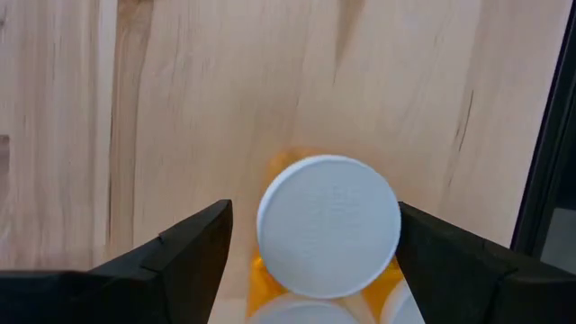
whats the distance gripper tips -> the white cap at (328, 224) My estimate: 19 millimetres.
